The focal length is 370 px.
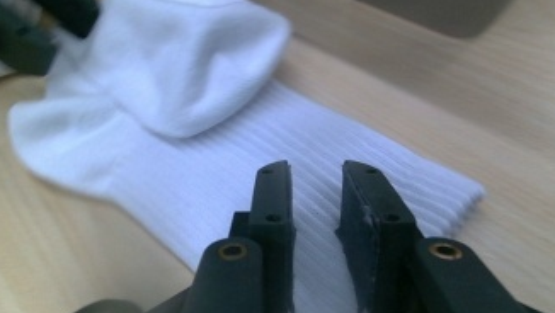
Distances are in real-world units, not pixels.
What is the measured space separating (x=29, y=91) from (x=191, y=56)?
93 millimetres

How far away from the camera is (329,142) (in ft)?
0.36

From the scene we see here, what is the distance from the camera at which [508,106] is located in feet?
0.42

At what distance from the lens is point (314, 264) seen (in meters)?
0.09

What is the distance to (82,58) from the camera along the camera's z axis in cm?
16.0

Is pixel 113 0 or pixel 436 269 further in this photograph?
pixel 113 0

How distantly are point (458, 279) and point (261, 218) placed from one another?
3.7cm

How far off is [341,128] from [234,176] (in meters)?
0.04

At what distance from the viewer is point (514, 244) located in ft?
0.34

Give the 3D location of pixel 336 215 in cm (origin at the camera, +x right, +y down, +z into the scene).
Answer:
(1.5, 1.5, 9.5)

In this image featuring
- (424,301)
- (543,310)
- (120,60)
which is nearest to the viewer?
(424,301)

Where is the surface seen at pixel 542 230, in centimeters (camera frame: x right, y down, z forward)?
(7.7, 2.2, 10.5)

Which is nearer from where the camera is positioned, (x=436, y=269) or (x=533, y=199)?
(x=436, y=269)

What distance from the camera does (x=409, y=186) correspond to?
9.8 cm

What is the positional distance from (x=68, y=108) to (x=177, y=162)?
0.167 feet

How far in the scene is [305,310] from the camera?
8.5 cm

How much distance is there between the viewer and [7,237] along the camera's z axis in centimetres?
12.8

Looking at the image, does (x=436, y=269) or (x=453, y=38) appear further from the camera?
(x=453, y=38)

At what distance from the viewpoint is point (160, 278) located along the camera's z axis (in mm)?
109

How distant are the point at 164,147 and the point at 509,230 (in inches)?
4.27

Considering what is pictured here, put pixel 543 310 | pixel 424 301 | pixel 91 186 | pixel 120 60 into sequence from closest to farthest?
pixel 424 301 < pixel 543 310 < pixel 91 186 < pixel 120 60

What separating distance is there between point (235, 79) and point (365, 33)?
66 mm

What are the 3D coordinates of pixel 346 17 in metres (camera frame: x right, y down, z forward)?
(0.030, -0.059, 0.160)
